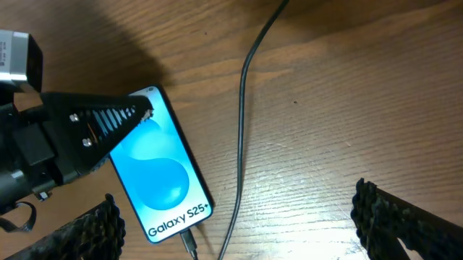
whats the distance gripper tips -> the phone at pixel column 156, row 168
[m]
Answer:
around 0.184 metres
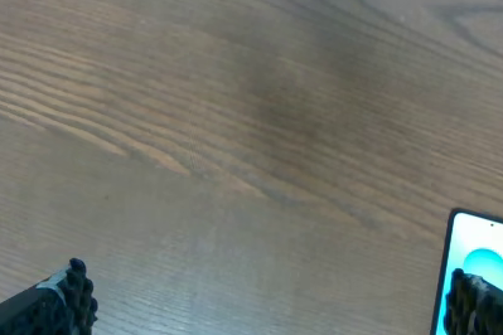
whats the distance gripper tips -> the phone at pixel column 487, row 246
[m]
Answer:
around 0.342 metres
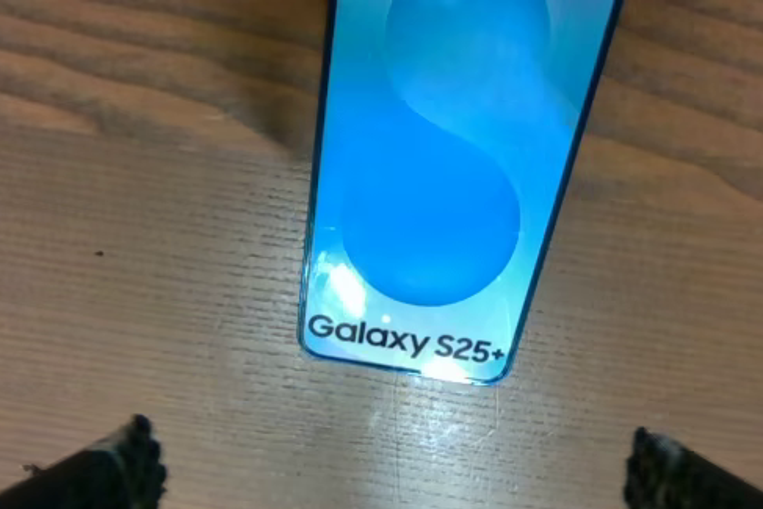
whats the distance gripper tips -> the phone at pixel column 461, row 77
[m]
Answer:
around 0.101 metres
